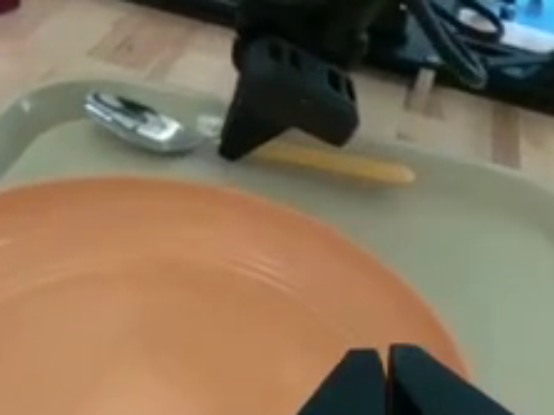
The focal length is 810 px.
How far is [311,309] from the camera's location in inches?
14.23

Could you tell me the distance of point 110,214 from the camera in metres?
0.377

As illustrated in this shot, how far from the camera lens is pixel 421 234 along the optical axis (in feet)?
1.475

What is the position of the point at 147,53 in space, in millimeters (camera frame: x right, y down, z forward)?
(-90, -108, 577)

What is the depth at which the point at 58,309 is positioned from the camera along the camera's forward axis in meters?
0.341

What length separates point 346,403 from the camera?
0.278 feet

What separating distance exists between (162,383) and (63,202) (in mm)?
101

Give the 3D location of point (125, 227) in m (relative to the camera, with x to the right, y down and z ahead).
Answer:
(-0.070, 0.010, 0.378)

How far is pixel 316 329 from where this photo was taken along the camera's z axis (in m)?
0.354

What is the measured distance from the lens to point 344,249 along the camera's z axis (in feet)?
1.217

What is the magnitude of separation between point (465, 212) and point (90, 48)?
28.1 centimetres

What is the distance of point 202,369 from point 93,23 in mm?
349

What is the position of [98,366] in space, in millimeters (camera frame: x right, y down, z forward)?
(-71, 64, 322)

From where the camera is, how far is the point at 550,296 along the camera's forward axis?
42.3cm

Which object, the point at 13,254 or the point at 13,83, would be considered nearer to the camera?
the point at 13,254

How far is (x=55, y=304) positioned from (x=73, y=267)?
0.023m

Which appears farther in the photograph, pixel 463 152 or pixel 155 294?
pixel 463 152

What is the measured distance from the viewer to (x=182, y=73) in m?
0.561

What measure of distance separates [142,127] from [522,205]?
0.745 ft

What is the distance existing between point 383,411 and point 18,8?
572 millimetres
